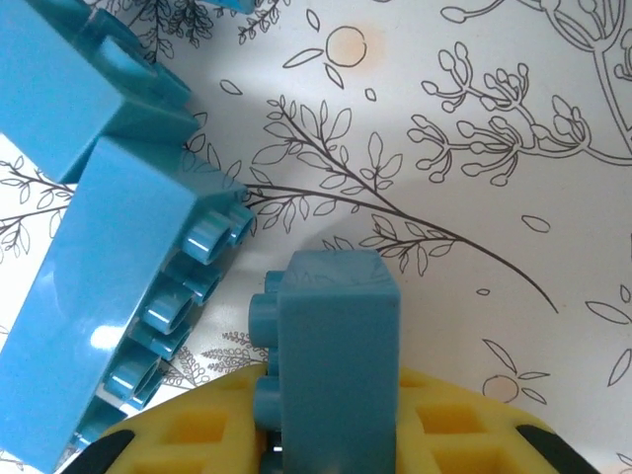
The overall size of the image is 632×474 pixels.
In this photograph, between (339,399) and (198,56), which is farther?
(198,56)

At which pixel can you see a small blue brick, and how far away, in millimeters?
(336, 337), 61 millimeters

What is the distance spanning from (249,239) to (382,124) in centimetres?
4.1

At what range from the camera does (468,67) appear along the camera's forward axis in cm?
8.4

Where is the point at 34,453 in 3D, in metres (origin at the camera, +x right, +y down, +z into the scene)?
(-0.054, 0.041, 0.073)

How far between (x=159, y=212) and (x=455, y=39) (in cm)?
7.1

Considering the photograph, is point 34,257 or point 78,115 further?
point 34,257

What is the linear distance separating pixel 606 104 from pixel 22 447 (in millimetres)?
138

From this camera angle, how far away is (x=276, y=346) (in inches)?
2.78

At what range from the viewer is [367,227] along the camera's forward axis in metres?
0.091

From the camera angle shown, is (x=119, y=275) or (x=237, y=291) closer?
(x=119, y=275)

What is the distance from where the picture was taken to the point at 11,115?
6.2cm

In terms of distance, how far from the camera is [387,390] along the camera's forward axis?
6.3 centimetres

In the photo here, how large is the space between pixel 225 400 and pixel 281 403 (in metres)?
0.015

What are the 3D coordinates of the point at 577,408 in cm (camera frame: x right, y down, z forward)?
(6.3, 4.2, 9.3)

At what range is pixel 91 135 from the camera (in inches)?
2.43

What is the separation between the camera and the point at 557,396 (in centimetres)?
9.4

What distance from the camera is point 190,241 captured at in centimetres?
6.6
